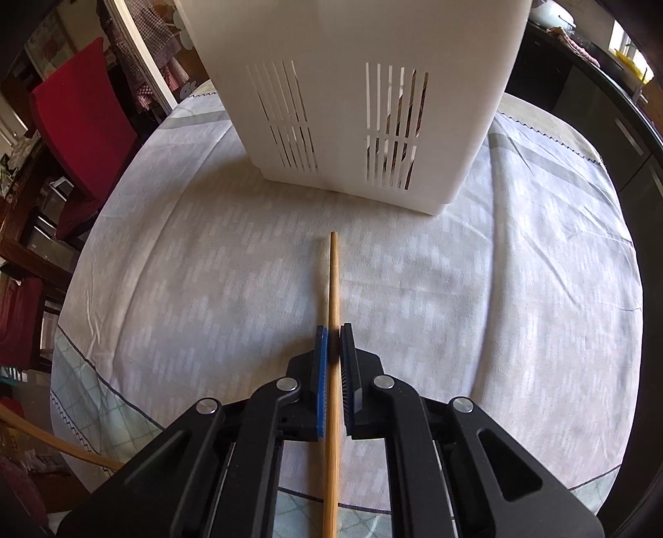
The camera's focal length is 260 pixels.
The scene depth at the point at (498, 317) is 12 cm.
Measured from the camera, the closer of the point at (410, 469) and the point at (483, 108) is the point at (410, 469).
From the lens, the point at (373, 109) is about 9 cm away.
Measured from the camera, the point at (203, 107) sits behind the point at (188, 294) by 9 cm.
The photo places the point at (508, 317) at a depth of 12 cm.
